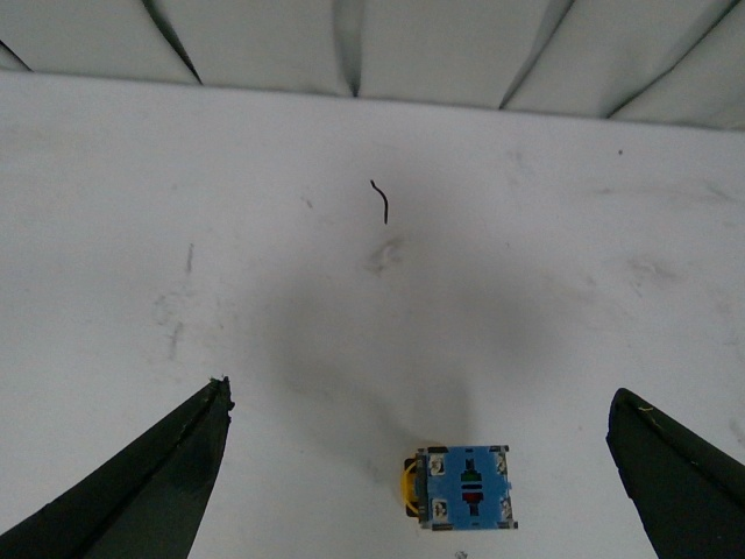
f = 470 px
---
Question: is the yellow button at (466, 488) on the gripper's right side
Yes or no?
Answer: yes

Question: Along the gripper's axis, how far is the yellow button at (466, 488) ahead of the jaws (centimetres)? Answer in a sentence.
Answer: Depth-wise, along the approach, the yellow button at (466, 488) lies in front of the fingers by 3.3 cm.

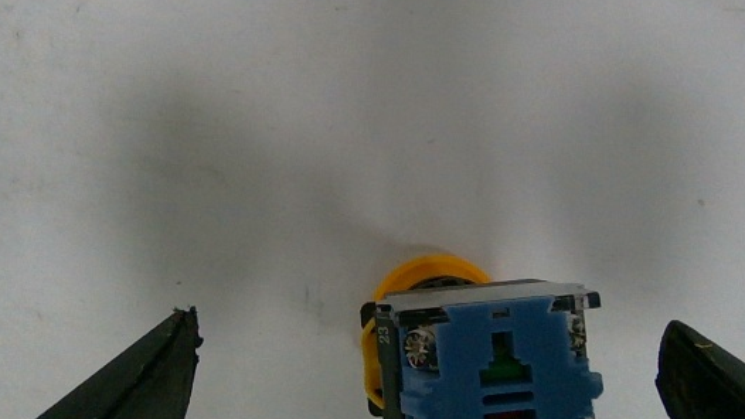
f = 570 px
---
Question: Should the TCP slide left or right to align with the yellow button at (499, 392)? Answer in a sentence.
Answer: For alignment with the yellow button at (499, 392), the direction of travel is right.

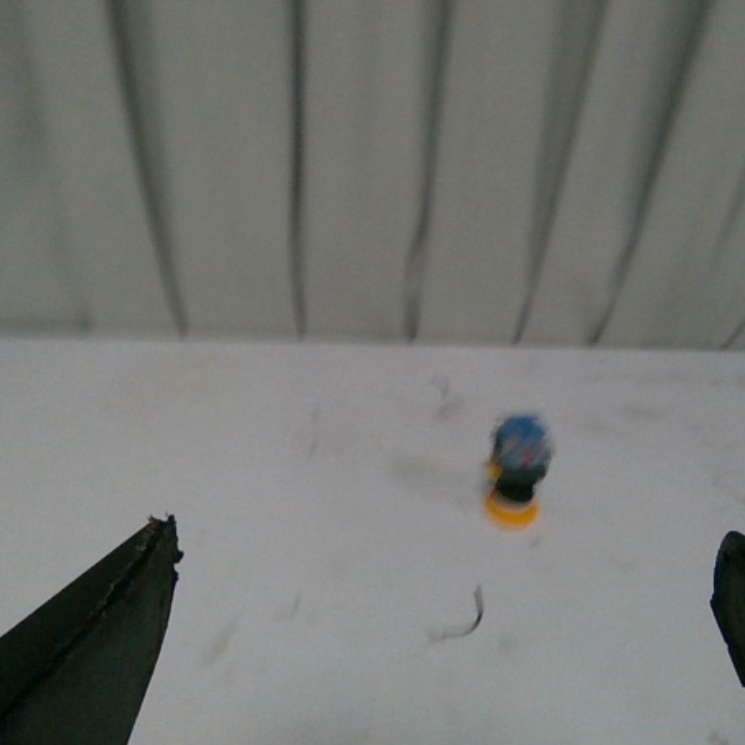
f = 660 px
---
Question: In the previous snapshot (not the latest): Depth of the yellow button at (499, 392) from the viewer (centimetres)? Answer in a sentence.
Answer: From the lens, the yellow button at (499, 392) is about 8.6 cm away.

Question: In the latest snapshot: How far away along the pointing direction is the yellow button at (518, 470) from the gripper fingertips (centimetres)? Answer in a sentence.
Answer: Along the gripper's pointing direction, the yellow button at (518, 470) lies ahead of the fingertips by 27.4 cm.

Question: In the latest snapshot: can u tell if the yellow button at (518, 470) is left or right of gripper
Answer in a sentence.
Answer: For alignment with the yellow button at (518, 470), the direction of travel is right.

